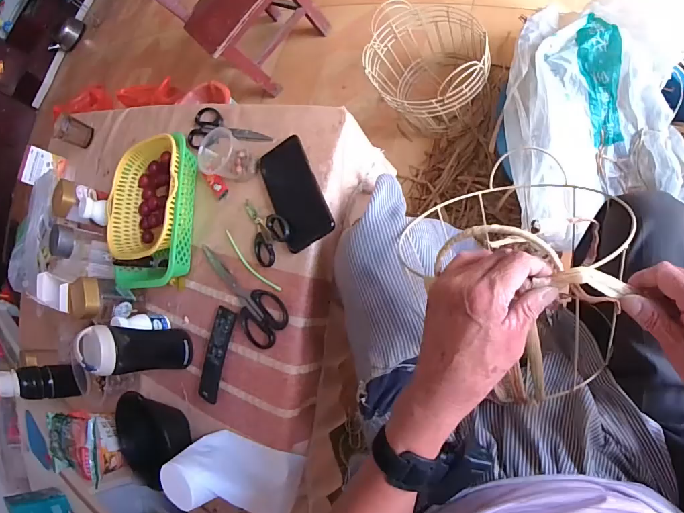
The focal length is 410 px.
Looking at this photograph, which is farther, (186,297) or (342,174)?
(186,297)

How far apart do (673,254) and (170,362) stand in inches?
28.78

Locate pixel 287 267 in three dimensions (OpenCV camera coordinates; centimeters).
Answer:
(-7.7, 1.6, 56.8)

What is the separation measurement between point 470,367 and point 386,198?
0.302 m

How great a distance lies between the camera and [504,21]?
2.969 ft

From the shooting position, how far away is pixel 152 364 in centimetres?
65.6

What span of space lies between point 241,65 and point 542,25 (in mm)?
787

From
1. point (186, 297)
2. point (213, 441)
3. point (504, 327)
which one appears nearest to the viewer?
point (504, 327)

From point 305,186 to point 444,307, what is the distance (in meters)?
0.475

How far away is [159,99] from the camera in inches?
43.42

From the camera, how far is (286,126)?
0.612 m

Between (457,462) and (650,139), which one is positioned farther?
(650,139)

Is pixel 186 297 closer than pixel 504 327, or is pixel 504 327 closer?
pixel 504 327

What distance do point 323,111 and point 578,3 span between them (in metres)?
0.826

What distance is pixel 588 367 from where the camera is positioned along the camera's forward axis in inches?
16.54

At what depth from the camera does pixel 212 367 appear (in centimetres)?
58.6

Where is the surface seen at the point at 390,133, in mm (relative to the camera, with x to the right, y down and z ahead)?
(117, -315, 1021)

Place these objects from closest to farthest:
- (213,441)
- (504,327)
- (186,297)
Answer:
(504,327)
(213,441)
(186,297)

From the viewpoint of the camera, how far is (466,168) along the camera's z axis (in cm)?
87.2

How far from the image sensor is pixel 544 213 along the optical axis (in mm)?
602

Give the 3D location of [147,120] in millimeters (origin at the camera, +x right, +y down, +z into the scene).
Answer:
(-430, -268, 768)

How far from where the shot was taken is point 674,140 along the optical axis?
585 millimetres

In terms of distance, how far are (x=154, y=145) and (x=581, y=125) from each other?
770 millimetres
